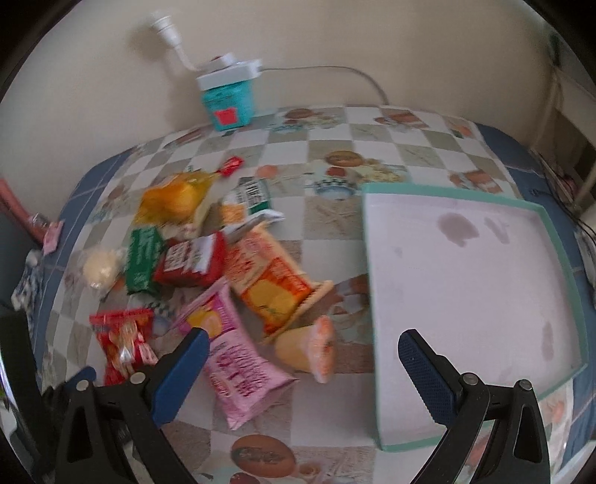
What's the distance to the surface at (174, 127) from the camera position (millimetres)? Number only.
416

What's the distance to the surface at (335, 295) from the camera position (millimetres)? Number only.
195

What's the distance to the surface at (155, 186) from the camera position (millimetres)? Number only.
210

What's the distance to the surface at (204, 88) from the camera position (millimetres)? Number only.
302

